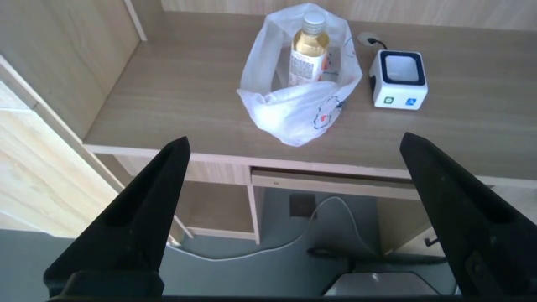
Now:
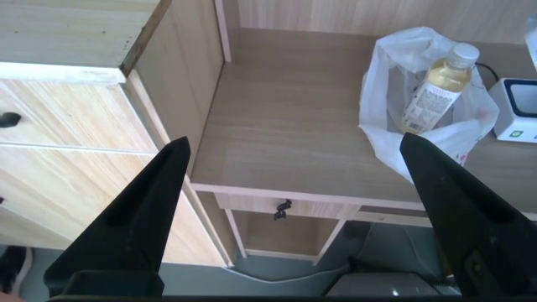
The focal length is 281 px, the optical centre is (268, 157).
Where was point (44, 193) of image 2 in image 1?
out of view
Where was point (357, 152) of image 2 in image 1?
[242, 117]
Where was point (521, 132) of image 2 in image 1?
[392, 98]
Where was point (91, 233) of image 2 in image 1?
on the gripper
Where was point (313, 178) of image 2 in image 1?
[195, 139]
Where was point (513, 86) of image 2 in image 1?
[388, 57]
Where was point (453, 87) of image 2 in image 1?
[310, 52]
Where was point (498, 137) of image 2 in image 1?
[375, 104]
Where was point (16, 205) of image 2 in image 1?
out of view
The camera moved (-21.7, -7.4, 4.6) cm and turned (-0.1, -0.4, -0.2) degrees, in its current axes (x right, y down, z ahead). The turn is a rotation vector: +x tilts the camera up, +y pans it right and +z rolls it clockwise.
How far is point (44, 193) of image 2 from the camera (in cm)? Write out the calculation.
Same point in image 1: out of view, so can't triangulate
Depth ≈ 56.3 cm
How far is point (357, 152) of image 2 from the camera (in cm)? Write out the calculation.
Same point in image 1: (242, 117)
Lens distortion: small
Corrected for the turn = (242, 117) rotated by (0.1, 0.4, 0.2) degrees = (244, 116)
Disparity in x = 244 - 357 = -113 px
Pixels from centre = 244 - 268 = -24 px
Depth = (focal length * move right - pixels from centre * move ahead) / disparity = (281 * (-21.7) - (-24) * 4.6) / (-113) = (-6097.7 - (-110.4)) / (-113) = -5987.3 / (-113) = 53.0 cm
